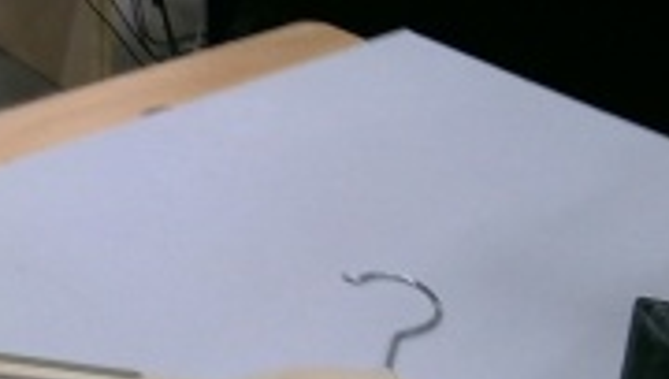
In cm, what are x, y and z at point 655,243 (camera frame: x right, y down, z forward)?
(18.2, 3.3, 50.6)

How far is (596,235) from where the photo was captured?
505mm

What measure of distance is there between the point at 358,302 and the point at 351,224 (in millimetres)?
70

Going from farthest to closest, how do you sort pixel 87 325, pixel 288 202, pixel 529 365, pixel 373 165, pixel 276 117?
pixel 276 117
pixel 373 165
pixel 288 202
pixel 529 365
pixel 87 325

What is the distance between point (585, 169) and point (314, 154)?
0.18 meters

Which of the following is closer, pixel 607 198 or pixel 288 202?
pixel 288 202

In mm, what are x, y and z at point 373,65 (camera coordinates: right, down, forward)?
(27, -97, 676)

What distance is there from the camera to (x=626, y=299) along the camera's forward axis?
45.4 centimetres

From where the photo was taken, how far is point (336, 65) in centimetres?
66.7

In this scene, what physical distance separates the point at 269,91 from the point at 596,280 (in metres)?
0.27

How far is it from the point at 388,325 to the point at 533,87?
13.11 inches

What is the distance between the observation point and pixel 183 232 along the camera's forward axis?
17.43 inches

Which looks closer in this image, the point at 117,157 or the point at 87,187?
the point at 87,187

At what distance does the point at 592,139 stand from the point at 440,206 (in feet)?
0.53

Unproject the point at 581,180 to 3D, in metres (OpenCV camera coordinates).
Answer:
(0.154, -0.004, 0.559)

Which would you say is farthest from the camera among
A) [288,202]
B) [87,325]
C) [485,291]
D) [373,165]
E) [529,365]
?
[373,165]

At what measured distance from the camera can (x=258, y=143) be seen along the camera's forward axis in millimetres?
540

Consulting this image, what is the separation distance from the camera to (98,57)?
1814 millimetres

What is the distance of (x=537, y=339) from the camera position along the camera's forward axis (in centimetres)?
41.3

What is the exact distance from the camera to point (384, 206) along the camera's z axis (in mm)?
497

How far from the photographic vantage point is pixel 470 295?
1.424 ft

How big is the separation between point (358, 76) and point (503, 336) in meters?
0.30
